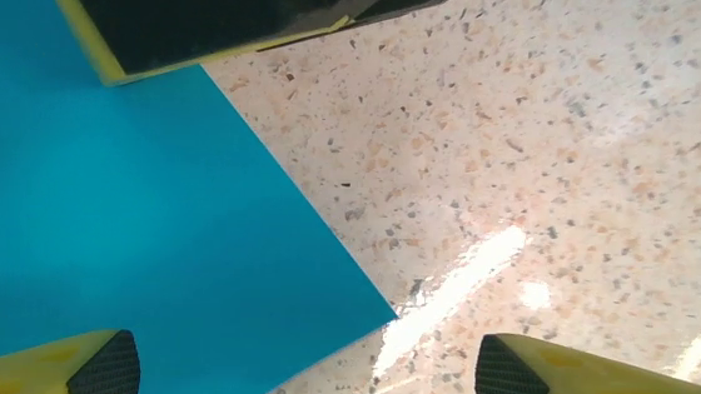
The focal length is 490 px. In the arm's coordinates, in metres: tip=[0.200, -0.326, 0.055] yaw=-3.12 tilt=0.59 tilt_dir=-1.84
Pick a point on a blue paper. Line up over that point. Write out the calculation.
Blue paper: at (70, 205)
Going straight down, the gripper lands at: (278, 314)
Gap right in the picture ≈ -0.055 m
Gap up in the picture ≈ 0.030 m
Picture right, in the arm's axes = (cos(yaw), sin(yaw)) = (cos(-3.12), sin(-3.12)) = (-1.000, -0.022)
Picture up, in the arm's axes = (-sin(yaw), cos(yaw)) = (0.022, -1.000)
Move = gap right * picture right + gap up * picture up = -0.055 * (-1.000, -0.022) + 0.030 * (0.022, -1.000) = (0.056, -0.029) m
Goal = tip + move = (0.200, -0.326) + (0.056, -0.029) = (0.256, -0.355) m
Distance to move = sqrt(0.056^2 + (-0.029)^2) = 0.063 m
Lined up already (within 0.02 m)? 0.063 >= 0.02, so no
